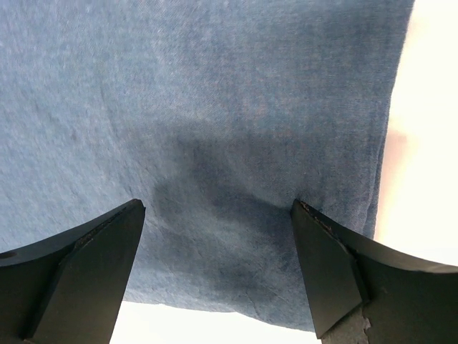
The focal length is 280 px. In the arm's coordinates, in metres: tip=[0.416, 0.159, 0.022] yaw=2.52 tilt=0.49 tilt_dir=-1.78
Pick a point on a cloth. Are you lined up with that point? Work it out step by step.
Cloth: pixel (213, 111)
Spot straight below the gripper: (219, 202)
Error right in the picture ≈ -0.002 m
Error up in the picture ≈ 0.049 m
Picture right, in the arm's axes = (cos(yaw), sin(yaw)) = (cos(2.52), sin(2.52)) = (-0.813, 0.582)
Picture up, in the arm's axes = (-sin(yaw), cos(yaw)) = (-0.582, -0.813)
Move = error right * picture right + error up * picture up = -0.002 * (-0.813, 0.582) + 0.049 * (-0.582, -0.813) = (-0.027, -0.041) m
Target = tip + move = (0.416, 0.159) + (-0.027, -0.041) = (0.389, 0.118) m
Distance to move = sqrt((-0.027)^2 + (-0.041)^2) = 0.049 m
Lined up (within 0.02 m)? 0.049 >= 0.02, so no
